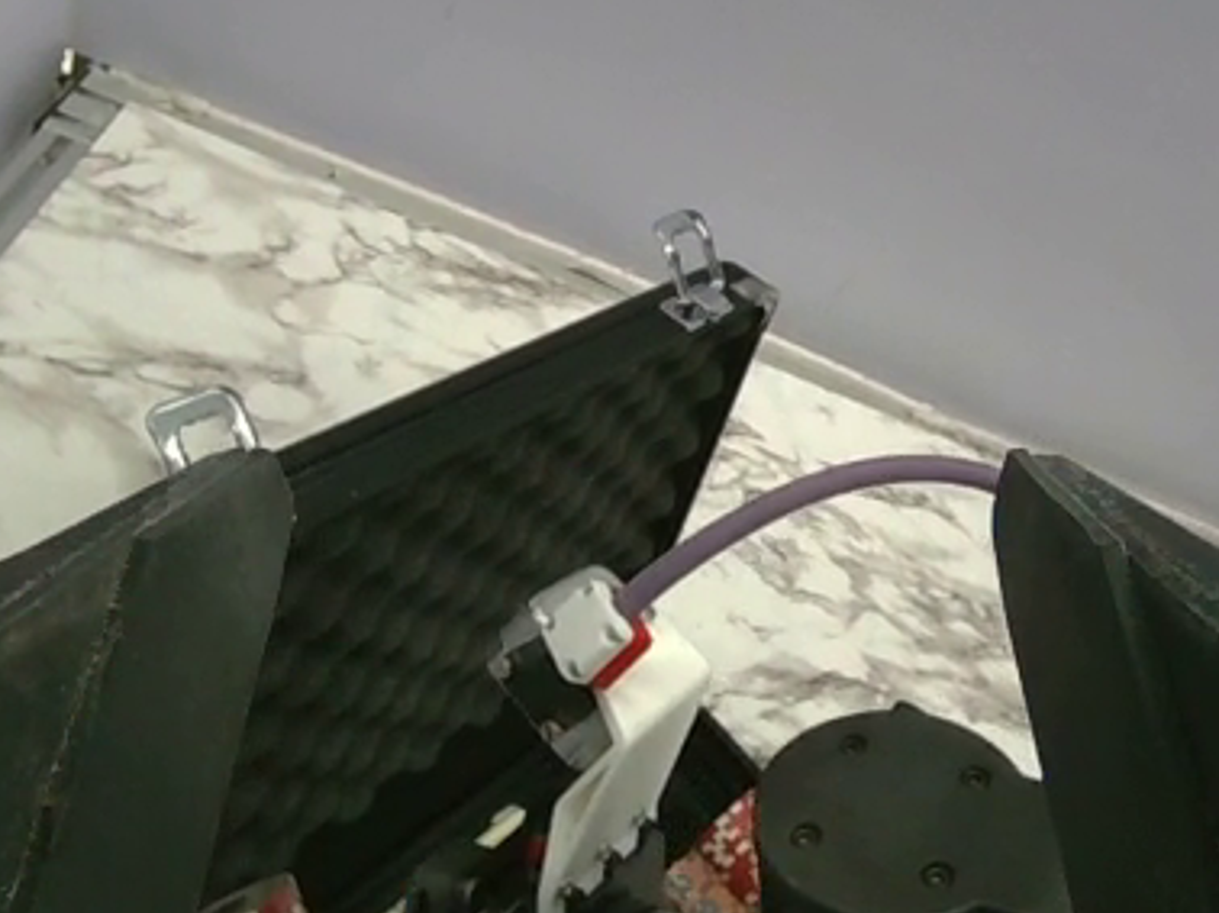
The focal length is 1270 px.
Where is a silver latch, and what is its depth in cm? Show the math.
Position in the image: (701, 304)
Edge pixels: (677, 211), (702, 324)
Size in pixels = sqrt((702 - 677)^2 + (324 - 211)^2) = 116 px
Real size ≈ 4.2 cm
Distance = focal length * real size / size in pixels = 1270 * 4.2 / 116 = 46.0 cm
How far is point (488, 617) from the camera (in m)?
0.485
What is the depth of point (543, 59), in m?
0.772
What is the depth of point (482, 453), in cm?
40.3
